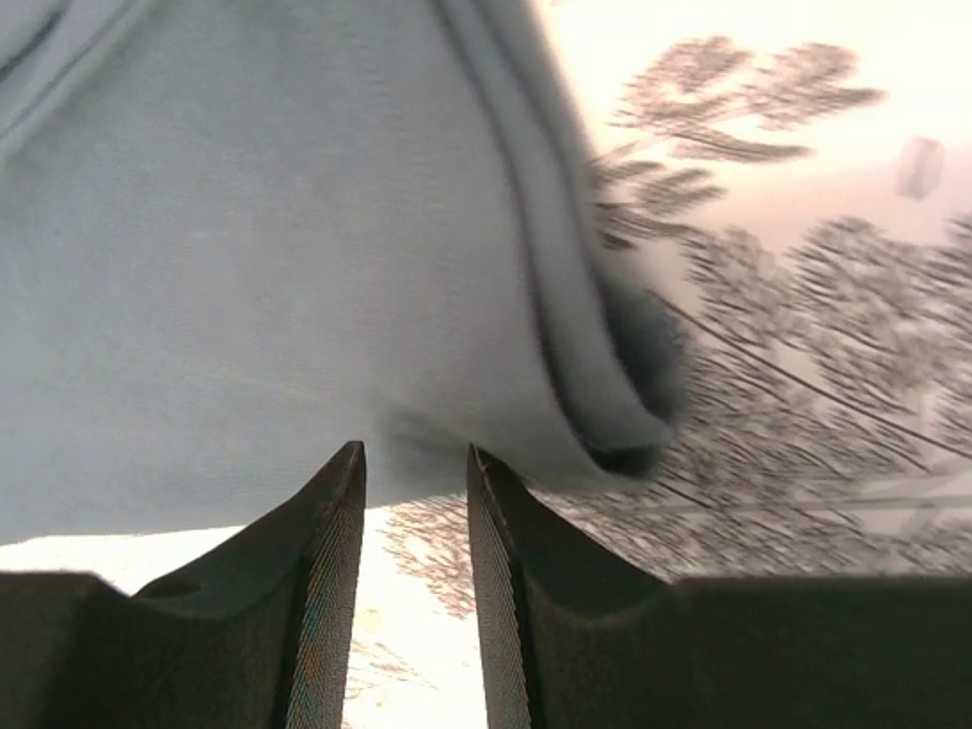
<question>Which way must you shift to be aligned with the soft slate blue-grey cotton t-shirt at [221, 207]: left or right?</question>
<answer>left</answer>
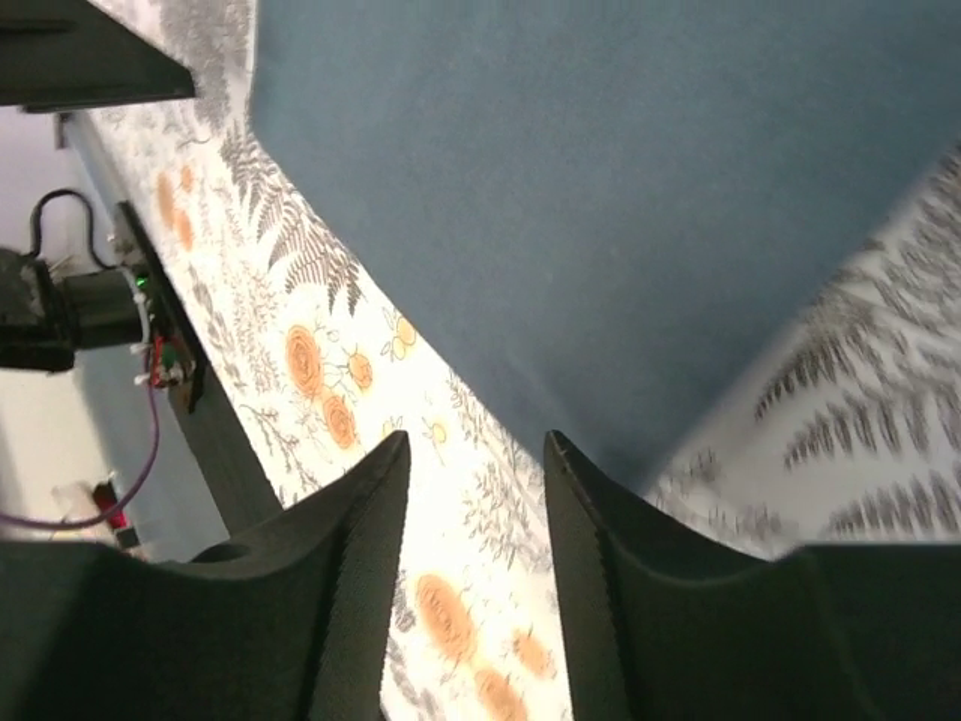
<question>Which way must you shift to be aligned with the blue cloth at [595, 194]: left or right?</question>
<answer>right</answer>
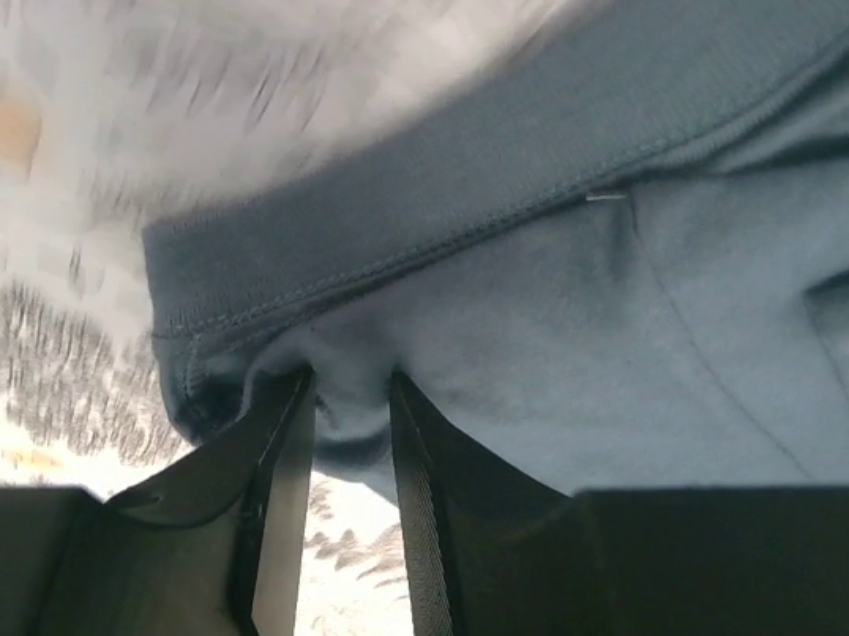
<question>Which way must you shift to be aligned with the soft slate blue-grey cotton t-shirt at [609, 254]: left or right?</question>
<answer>right</answer>
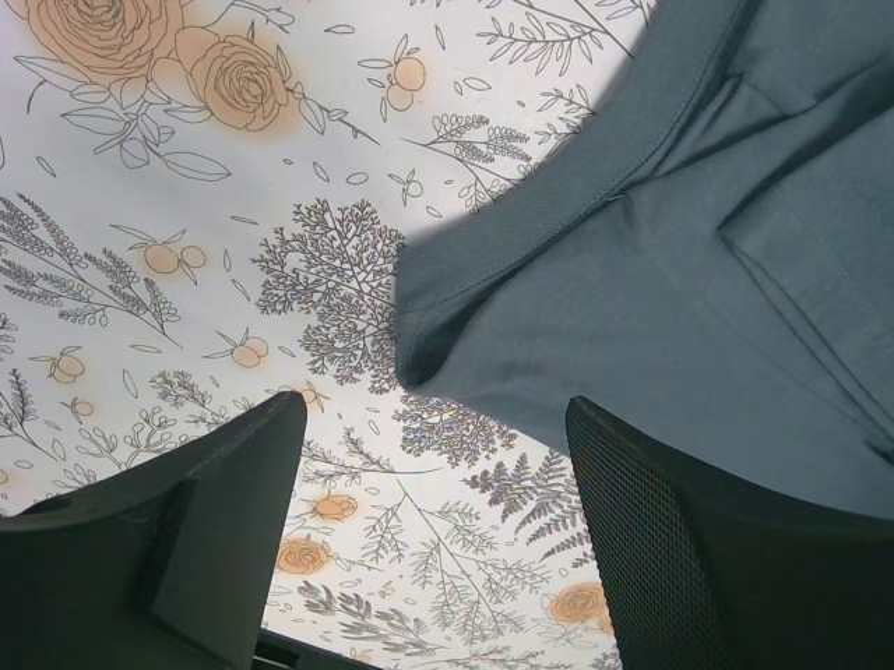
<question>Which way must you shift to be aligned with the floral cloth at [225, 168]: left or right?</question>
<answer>left</answer>
